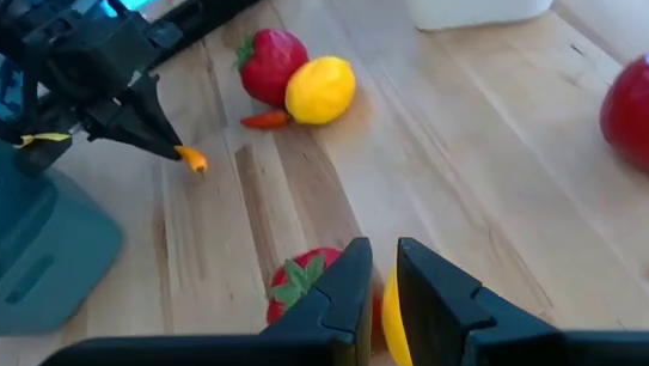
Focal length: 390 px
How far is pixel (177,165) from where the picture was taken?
42.0 centimetres
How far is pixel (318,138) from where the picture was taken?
35.3 centimetres
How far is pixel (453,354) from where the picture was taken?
6.3 centimetres
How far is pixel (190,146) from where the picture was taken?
42.5 centimetres
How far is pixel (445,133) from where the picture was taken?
29.9 centimetres
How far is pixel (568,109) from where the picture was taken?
26.4 centimetres
